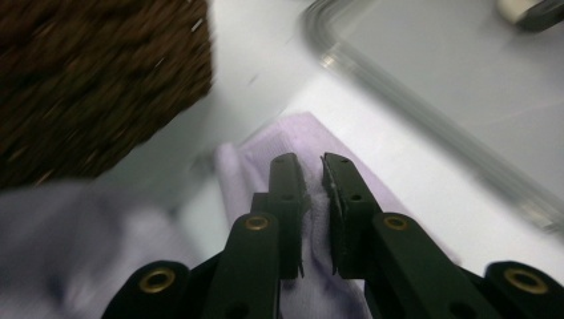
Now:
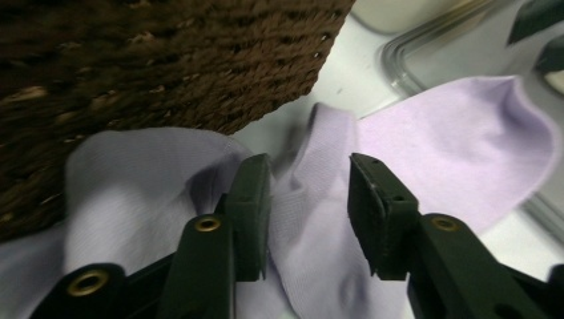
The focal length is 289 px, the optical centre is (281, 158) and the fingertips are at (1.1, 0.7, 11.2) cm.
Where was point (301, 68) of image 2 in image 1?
[179, 70]
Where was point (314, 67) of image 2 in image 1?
[202, 61]
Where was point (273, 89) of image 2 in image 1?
[145, 105]
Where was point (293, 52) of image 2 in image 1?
[146, 58]
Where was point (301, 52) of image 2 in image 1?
[161, 55]
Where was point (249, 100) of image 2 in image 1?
[111, 128]
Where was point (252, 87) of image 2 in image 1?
[107, 113]
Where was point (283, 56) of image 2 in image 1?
[135, 68]
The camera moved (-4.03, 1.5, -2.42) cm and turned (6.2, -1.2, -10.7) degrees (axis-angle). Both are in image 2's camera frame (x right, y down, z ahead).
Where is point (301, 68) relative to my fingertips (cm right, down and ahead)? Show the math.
In image 1: (179, 70)
Lens distortion: small
With the camera's turn undone = (179, 70) rotated by (-6.2, 1.2, 10.7) degrees = (203, 87)
Disparity in x = 203 - 301 = -98 px
Pixels from centre = 203 - 281 = -78 px
Depth = (focal length * move right - pixels from centre * move ahead) / disparity = (289 * (-4.03) - (-78) * (-2.42)) / (-98) = (-1164.67 - 188.76) / (-98) = -1353.43 / (-98) = 13.8 cm
Right of the camera = (x - centre x) * depth / focal length = (301 - 281) * 13.8 / 289 = 1.0 cm
Down from the camera = (y - centre y) * depth / focal length = (68 - 158) * 13.8 / 289 = -4.3 cm
Offset = (right, down, depth) - fingertips = (1.0, -4.3, 13.8) - (1.1, 0.7, 11.2) = (-0.1, -5.0, 2.6) cm
Between the fingers? no
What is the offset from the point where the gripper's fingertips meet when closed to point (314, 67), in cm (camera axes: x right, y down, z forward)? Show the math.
In image 1: (202, 61)
Lens distortion: small
With the camera's turn undone = (202, 61) rotated by (-6.2, 1.2, 10.7) degrees = (227, 83)
Disparity in x = 227 - 314 = -87 px
Pixels from centre = 227 - 281 = -54 px
Depth = (focal length * move right - pixels from centre * move ahead) / disparity = (289 * (-4.03) - (-54) * (-2.42)) / (-87) = (-1164.67 - 130.68) / (-87) = -1295.35 / (-87) = 14.9 cm
Right of the camera = (x - centre x) * depth / focal length = (314 - 281) * 14.9 / 289 = 1.7 cm
Down from the camera = (y - centre y) * depth / focal length = (67 - 158) * 14.9 / 289 = -4.7 cm
Offset = (right, down, depth) - fingertips = (1.7, -4.7, 14.9) - (1.1, 0.7, 11.2) = (0.6, -5.4, 3.7) cm
Between the fingers? no
